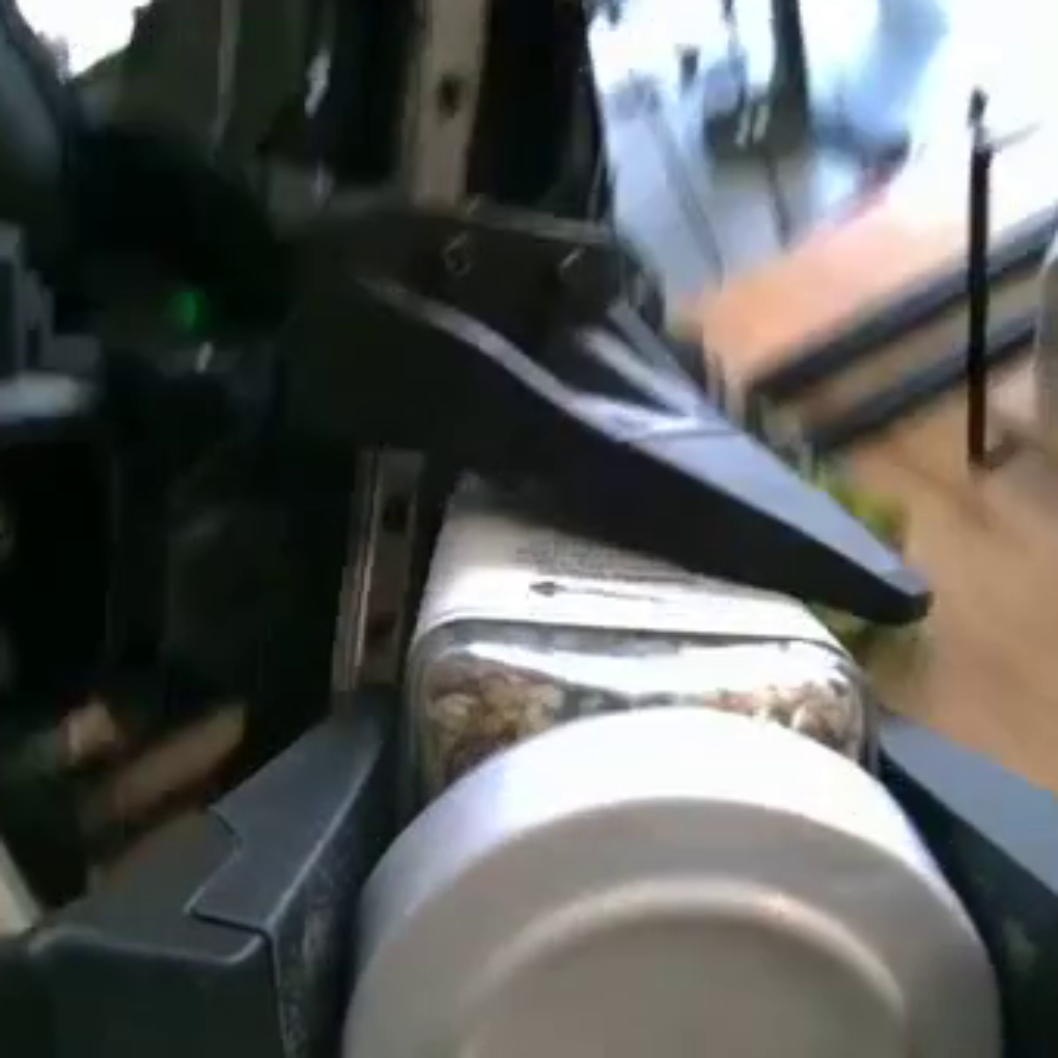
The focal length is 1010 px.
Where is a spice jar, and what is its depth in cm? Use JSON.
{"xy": [571, 630], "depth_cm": 8.9}
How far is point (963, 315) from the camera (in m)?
0.577
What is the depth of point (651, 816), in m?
0.062
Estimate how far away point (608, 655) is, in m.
0.087
